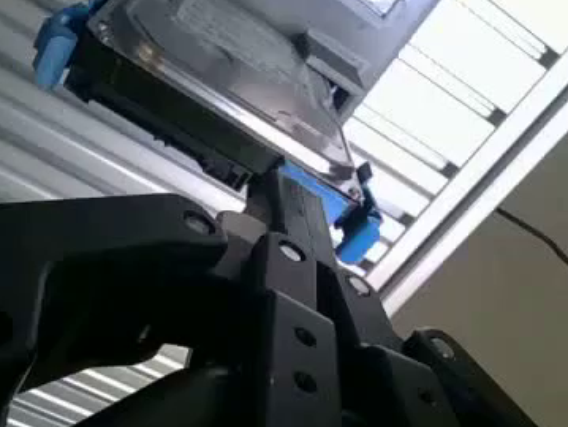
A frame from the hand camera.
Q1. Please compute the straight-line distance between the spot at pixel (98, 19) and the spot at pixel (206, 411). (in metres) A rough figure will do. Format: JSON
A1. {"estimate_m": 0.14}

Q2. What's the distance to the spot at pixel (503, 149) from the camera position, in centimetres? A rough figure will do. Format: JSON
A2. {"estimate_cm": 37}

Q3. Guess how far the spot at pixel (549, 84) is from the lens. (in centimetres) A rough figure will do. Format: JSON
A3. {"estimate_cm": 35}

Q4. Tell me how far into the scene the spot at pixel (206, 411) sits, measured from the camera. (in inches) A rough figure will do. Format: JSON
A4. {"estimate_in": 3}

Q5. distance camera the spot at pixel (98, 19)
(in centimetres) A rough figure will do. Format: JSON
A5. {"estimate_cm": 18}

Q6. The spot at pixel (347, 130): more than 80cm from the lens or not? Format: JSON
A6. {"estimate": false}

